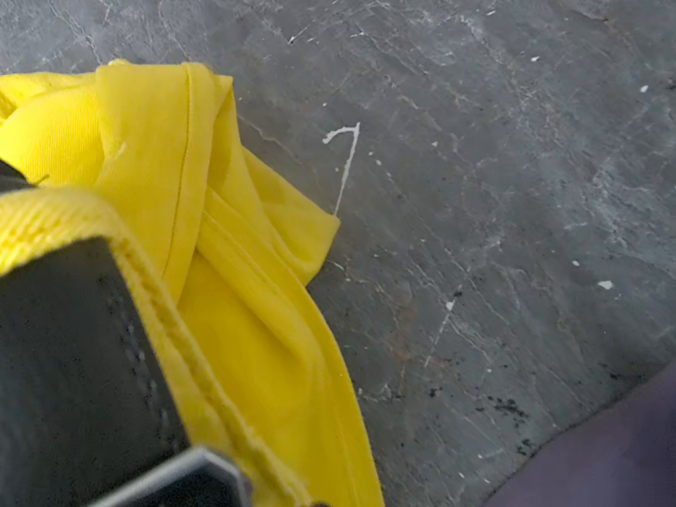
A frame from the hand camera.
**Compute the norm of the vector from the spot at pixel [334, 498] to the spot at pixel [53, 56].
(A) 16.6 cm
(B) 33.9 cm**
B

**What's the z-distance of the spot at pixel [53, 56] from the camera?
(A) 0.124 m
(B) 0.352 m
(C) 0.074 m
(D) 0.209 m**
B

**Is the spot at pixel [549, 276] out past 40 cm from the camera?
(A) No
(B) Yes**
A

